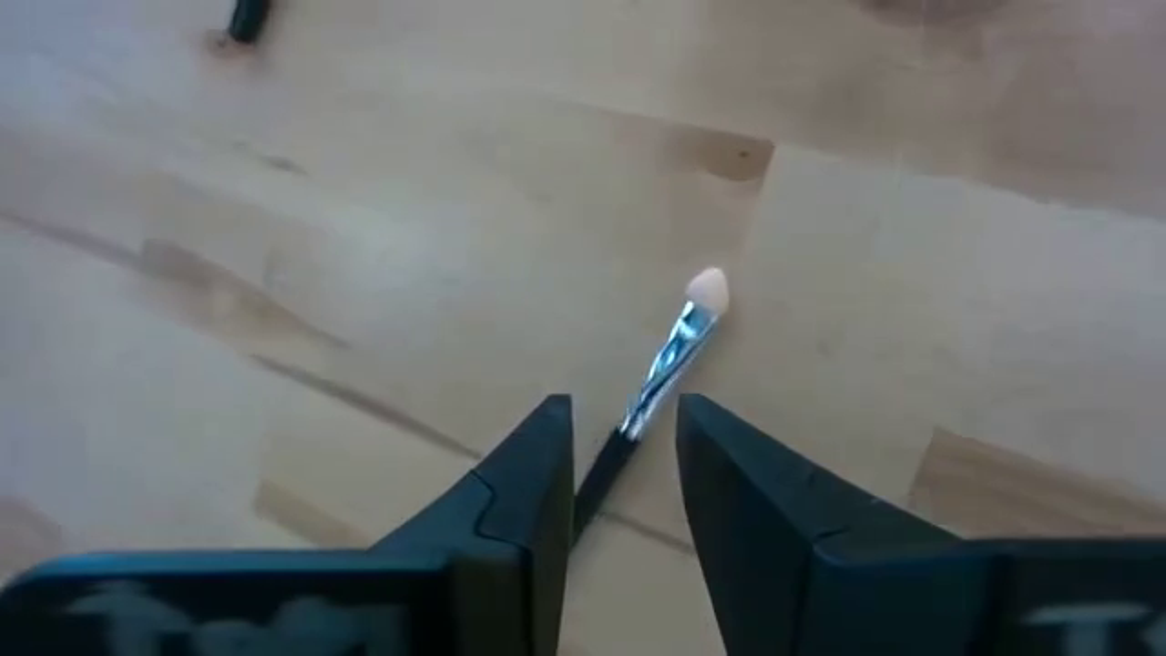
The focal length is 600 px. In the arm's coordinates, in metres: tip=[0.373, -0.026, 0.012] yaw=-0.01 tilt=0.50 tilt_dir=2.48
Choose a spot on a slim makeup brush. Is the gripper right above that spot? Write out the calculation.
Slim makeup brush: at (705, 290)
Where the gripper would land: (667, 404)
Offset right in the image ~ 0.008 m
Offset up in the image ~ 0.025 m
Image right, in the arm's axes = (cos(yaw), sin(yaw)) = (cos(-0.01), sin(-0.01)) = (1.000, -0.010)
Image up, in the arm's axes = (-sin(yaw), cos(yaw)) = (0.010, 1.000)
Move = offset right * image right + offset up * image up = 0.008 * (1.000, -0.010) + 0.025 * (0.010, 1.000) = (0.008, 0.025) m
New position = tip + move = (0.373, -0.026) + (0.008, 0.025) = (0.381, -0.001) m
Length of the move = sqrt(0.008**2 + 0.025**2) = 0.026 m
Lined up (within 0.02 m)? 0.026 >= 0.02, so no
